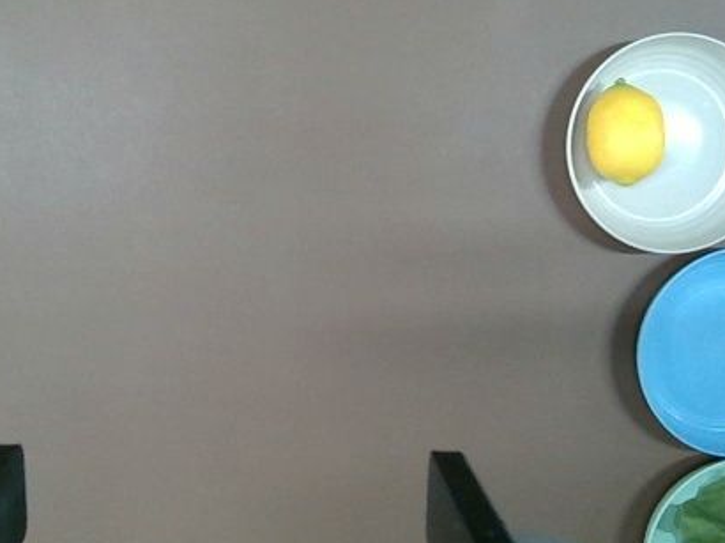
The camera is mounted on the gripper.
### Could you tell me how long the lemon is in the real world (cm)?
8.7 centimetres.

